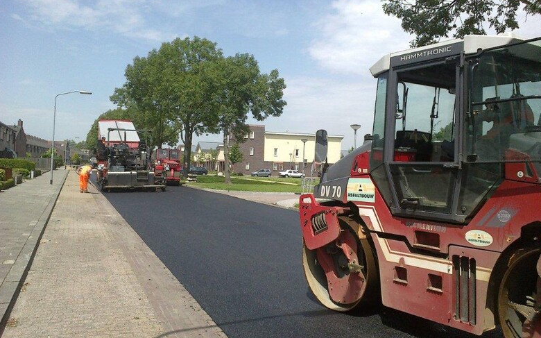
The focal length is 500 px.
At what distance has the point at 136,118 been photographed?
52583mm

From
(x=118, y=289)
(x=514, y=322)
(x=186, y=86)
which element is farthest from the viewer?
(x=186, y=86)

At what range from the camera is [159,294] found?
6197mm

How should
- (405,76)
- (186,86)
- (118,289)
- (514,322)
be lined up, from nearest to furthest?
1. (514,322)
2. (405,76)
3. (118,289)
4. (186,86)

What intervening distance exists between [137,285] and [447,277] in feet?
13.6

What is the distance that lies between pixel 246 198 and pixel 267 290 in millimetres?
18078

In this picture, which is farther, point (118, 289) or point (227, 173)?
point (227, 173)

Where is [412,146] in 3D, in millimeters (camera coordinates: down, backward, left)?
(-210, -4722, -1344)

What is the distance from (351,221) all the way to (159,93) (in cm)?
3702

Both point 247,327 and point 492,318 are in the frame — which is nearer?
point 492,318

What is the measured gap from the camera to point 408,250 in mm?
4421

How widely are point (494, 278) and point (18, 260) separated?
6.61 m

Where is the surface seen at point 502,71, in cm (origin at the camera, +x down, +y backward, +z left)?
(-74, -377, -176)

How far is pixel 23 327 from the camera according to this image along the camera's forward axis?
4871mm

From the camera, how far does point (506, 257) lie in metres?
3.61

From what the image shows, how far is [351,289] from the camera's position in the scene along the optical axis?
5213 mm

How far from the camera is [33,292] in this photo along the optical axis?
242 inches

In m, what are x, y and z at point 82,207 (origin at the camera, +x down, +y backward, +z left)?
(1.32, -17.01, 6.39)

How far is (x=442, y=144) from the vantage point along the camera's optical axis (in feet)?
14.5

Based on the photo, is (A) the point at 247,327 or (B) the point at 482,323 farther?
(A) the point at 247,327

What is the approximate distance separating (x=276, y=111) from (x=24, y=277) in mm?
36310

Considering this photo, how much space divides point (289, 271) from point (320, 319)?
8.19 ft

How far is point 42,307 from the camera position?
18.3ft
